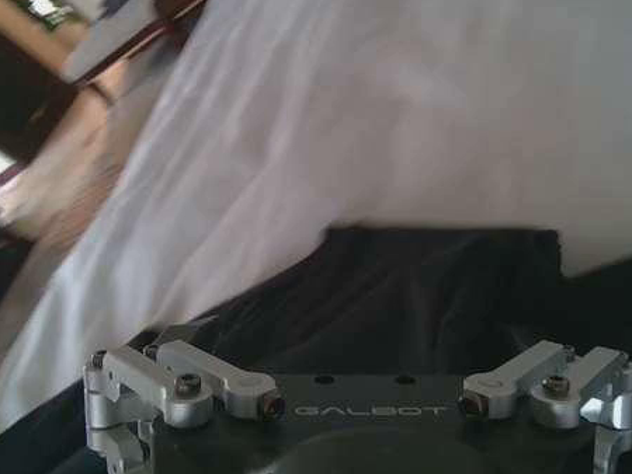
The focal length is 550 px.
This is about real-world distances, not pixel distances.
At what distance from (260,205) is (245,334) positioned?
0.127 meters

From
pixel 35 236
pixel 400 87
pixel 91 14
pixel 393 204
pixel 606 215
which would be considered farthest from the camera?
pixel 91 14

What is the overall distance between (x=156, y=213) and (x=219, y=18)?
42.2cm

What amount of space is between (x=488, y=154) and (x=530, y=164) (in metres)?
0.028

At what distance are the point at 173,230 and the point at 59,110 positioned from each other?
4.571 meters

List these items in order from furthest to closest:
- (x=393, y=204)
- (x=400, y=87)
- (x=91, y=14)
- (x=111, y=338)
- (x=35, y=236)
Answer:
(x=91, y=14)
(x=35, y=236)
(x=111, y=338)
(x=400, y=87)
(x=393, y=204)

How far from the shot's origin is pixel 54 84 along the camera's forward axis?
14.589 ft

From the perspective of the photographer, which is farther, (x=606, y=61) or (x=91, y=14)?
(x=91, y=14)

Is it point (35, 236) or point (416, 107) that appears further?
point (35, 236)

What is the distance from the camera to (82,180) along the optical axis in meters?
3.060

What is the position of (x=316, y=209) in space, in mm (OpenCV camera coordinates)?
(0, -19, 374)

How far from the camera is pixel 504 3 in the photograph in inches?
14.38

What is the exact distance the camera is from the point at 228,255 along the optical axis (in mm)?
412

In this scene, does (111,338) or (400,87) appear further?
(111,338)

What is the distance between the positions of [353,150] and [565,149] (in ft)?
0.500

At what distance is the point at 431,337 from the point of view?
0.247 meters

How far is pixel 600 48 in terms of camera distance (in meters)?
0.292

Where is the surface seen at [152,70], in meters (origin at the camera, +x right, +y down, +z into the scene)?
(-1.040, -1.061, 3.447)

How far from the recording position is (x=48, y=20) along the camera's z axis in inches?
183.02

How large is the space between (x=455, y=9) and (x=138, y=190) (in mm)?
383

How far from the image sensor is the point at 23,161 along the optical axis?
13.977 ft

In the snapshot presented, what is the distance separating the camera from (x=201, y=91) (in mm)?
680

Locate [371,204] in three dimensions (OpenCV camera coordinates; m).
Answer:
(0.035, -0.021, 0.346)
